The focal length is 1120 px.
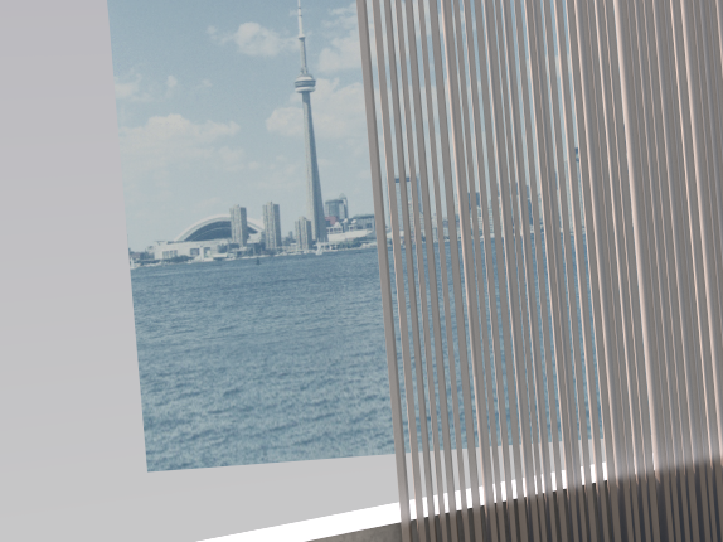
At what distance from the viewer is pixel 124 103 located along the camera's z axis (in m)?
33.2

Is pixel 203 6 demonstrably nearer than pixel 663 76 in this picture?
No

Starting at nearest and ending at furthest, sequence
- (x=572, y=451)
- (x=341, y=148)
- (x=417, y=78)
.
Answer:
(x=417, y=78)
(x=572, y=451)
(x=341, y=148)

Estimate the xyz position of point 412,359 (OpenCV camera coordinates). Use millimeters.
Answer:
(1482, 2562, 32334)

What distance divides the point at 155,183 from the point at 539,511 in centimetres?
3139

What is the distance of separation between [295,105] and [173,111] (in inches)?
143

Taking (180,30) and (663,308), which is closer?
(663,308)

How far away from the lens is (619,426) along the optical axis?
2669 millimetres

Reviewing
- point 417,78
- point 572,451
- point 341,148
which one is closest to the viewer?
point 417,78

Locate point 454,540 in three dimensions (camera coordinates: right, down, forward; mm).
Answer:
(207, 598, 2491)

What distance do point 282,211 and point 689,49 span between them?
30.1 m

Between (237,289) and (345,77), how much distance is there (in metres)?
6.93

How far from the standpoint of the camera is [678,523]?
2.73 metres

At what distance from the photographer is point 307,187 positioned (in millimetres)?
32591

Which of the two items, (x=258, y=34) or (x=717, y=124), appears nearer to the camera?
(x=717, y=124)

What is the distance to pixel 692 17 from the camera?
279 centimetres

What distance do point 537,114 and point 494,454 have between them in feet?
2.61

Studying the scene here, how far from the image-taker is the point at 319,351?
107ft

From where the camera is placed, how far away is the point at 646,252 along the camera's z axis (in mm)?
2712

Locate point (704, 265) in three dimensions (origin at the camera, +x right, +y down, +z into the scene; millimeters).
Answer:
(885, -15, 2838)

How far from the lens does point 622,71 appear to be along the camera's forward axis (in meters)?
2.74

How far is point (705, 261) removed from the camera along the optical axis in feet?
9.26

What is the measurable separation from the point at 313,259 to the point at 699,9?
98.2 ft
